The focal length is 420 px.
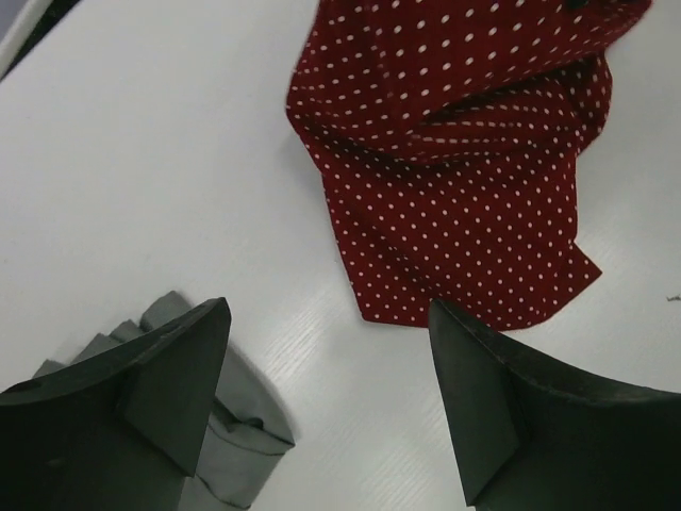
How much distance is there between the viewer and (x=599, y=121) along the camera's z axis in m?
0.363

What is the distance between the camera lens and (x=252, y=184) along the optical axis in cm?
39.3

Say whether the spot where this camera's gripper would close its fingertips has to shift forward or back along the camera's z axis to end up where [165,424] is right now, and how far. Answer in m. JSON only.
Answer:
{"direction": "back", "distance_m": 0.052}

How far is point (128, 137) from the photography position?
1.327 feet

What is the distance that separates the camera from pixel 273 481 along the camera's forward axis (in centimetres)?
36.1

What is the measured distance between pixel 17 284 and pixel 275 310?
250 millimetres

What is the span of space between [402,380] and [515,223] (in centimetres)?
16.8

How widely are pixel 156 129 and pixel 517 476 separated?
0.427m

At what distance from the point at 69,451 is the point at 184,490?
54mm

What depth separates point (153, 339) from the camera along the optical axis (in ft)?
0.340

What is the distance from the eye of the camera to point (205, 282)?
384mm

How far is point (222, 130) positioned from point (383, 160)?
0.533ft

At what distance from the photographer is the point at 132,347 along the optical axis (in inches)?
3.86

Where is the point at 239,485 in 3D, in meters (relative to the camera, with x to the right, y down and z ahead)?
(-0.083, 0.179, 0.330)

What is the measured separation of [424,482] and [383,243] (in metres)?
0.209

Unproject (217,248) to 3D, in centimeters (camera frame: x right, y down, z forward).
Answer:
(-11.7, -1.2, 38.7)

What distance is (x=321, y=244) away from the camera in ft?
1.257

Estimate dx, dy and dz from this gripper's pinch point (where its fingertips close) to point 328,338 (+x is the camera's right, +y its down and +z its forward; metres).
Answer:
(-0.008, 0.052, 0.224)

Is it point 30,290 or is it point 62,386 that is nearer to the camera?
point 62,386

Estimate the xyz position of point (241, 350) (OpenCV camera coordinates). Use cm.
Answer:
(-9.3, 8.1, 37.6)

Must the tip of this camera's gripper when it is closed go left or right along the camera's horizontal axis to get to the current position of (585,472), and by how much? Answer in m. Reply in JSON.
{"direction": "right", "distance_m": 0.040}

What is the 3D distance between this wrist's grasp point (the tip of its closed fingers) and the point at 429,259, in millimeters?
217

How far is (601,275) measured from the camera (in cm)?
36.8

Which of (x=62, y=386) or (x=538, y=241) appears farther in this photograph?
(x=538, y=241)
